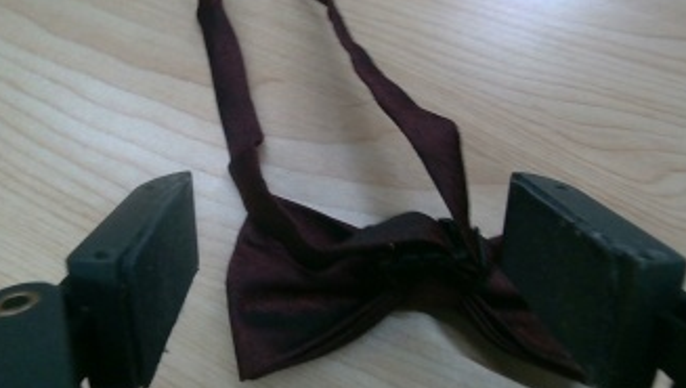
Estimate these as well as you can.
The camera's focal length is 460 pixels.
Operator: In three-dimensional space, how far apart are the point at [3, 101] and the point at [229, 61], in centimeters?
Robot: 8.9cm
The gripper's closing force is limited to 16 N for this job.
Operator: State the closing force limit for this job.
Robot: 16 N
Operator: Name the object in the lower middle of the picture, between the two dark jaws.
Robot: It is a dark red bow tie with a neck strap.
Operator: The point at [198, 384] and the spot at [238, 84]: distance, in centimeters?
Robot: 10.7cm
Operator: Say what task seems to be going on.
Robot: The gripper seems to be about to grasp the item lying between its open jaws.
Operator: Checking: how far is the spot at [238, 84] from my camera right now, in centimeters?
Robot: 17.5cm
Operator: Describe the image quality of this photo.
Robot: The photo is somewhat soft and grainy, with a bright patch near the top right.
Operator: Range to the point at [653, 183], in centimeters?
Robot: 17.1cm
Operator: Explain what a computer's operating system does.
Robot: An operating system manages the computer's hardware and lets other programs run on it.
